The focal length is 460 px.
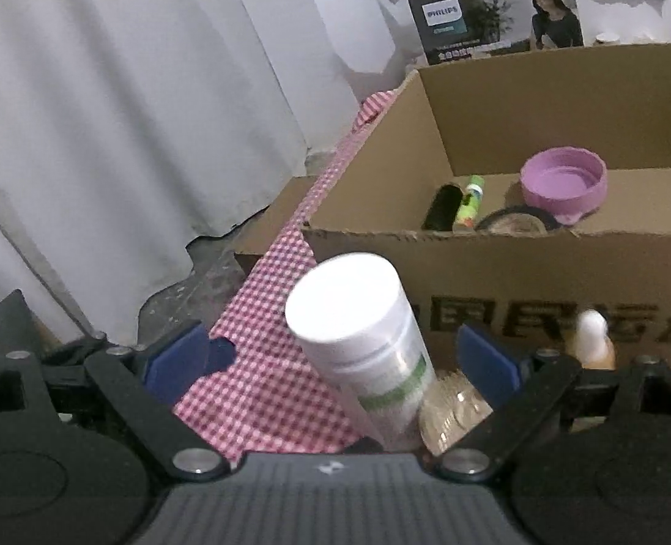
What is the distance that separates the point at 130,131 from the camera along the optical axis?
1.153m

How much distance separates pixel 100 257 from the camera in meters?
1.117

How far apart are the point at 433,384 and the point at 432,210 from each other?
0.181 metres

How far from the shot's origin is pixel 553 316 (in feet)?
0.634

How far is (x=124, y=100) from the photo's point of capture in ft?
3.632

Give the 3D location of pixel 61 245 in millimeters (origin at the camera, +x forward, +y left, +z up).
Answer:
(1013, 696, 54)

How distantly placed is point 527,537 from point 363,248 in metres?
0.179

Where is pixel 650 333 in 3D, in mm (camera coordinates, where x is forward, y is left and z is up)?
(175, -145, -32)

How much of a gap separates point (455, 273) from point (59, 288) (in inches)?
42.13

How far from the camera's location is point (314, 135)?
1.616 meters

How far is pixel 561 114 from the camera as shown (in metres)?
0.321

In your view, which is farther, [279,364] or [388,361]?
[279,364]

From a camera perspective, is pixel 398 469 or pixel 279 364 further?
pixel 279 364

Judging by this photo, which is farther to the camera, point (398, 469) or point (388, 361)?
point (388, 361)

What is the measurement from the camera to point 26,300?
926mm

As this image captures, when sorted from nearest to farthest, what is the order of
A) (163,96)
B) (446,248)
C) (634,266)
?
(634,266), (446,248), (163,96)

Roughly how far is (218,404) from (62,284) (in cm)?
88.4

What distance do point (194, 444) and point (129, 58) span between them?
1.292 meters

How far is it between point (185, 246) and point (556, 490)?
1.413 m

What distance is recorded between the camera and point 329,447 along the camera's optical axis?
0.261m

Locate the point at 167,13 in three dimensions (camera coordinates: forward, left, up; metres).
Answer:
(1.116, 0.496, 0.746)

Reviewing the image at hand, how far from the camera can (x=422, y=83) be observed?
357mm

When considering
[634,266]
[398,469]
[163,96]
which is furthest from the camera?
[163,96]
